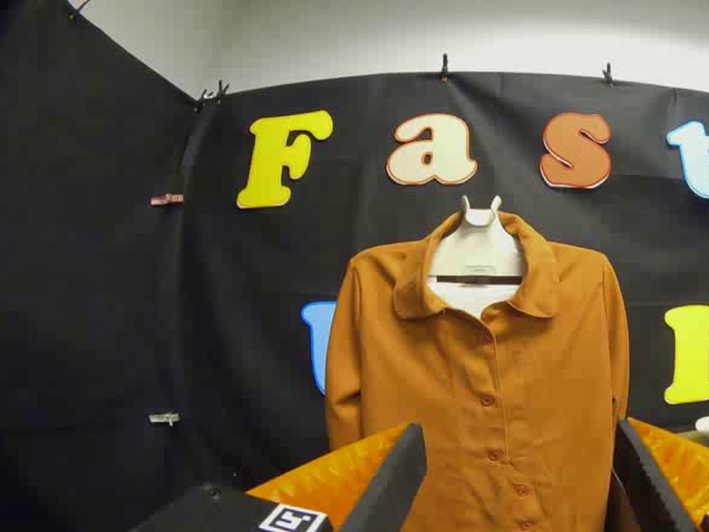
How far is pixel (257, 450) away from the shirt at (488, 413)? Tell me briefly.
=> Best guess: 83.9cm.
how about the shirt at (488, 413), is it farther than 80cm from the camera
=> no
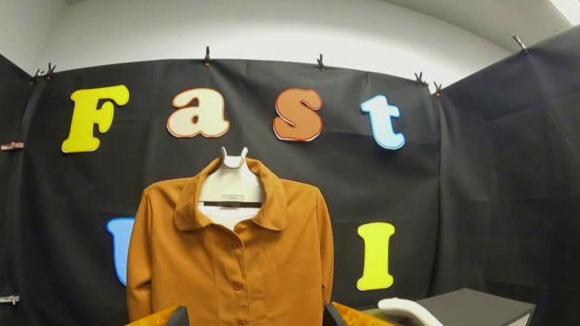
How far is the orange-brown button-front shirt at (235, 286) away from the dark-topped side table at (477, 311)? Tell me briefly.
=> Best guess: 63.5cm.
how about the dark-topped side table at (477, 311), is it farther than 36cm from the camera
=> yes
